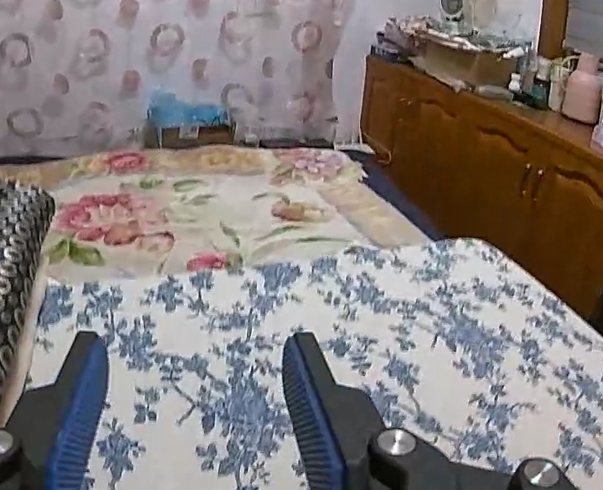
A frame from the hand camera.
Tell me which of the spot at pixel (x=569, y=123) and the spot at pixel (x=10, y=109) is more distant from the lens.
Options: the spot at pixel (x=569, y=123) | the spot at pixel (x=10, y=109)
the spot at pixel (x=10, y=109)
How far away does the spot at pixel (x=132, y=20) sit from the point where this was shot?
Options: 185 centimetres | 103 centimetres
185 centimetres
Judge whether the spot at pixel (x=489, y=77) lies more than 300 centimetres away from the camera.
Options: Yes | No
No
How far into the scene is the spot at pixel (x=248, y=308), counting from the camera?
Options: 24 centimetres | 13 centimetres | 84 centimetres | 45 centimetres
45 centimetres
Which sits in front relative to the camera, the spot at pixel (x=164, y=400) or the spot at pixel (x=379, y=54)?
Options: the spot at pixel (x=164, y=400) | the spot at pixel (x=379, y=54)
the spot at pixel (x=164, y=400)
